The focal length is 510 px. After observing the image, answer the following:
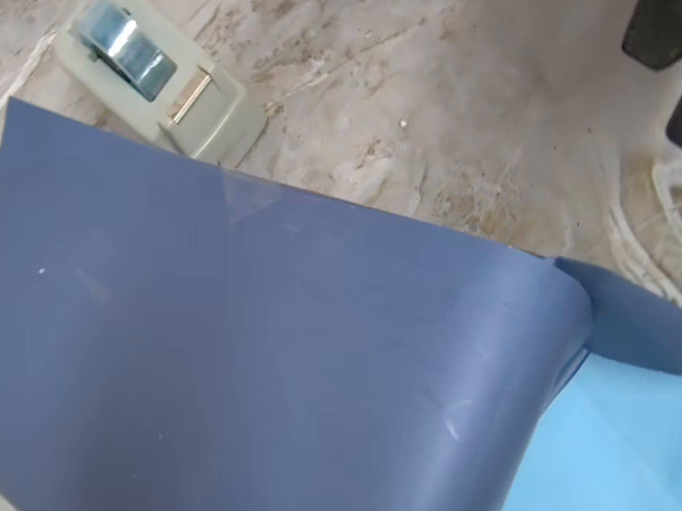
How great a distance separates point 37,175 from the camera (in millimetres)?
188

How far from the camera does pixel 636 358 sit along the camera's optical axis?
0.180m

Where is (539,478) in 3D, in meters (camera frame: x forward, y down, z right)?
(0.179, 0.073, 0.068)

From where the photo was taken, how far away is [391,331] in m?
0.135

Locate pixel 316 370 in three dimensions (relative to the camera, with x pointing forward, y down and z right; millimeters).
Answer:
(136, 30, -7)

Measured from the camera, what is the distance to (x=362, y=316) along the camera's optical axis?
0.456 feet

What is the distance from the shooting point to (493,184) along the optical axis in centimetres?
23.2

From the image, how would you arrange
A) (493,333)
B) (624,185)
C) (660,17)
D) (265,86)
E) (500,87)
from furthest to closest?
(265,86) > (500,87) > (624,185) > (660,17) > (493,333)

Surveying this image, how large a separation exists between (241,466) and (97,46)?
8.45 inches

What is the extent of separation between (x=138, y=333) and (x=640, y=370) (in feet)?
0.552

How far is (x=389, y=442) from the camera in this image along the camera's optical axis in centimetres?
12.5

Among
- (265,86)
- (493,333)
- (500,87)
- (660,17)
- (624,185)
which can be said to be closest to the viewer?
(493,333)

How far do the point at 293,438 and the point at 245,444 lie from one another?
0.014m

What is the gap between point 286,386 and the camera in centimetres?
13.6

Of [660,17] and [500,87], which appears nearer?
[660,17]

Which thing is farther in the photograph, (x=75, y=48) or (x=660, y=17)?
(x=75, y=48)

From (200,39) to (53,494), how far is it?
0.256m

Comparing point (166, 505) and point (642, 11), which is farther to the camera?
point (642, 11)

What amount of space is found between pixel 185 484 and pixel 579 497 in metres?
0.131

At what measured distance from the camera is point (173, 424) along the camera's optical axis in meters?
0.140

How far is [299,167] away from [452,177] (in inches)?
2.88

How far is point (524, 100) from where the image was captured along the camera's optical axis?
0.798 feet

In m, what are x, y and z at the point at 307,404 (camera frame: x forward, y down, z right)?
(0.133, 0.038, -0.009)
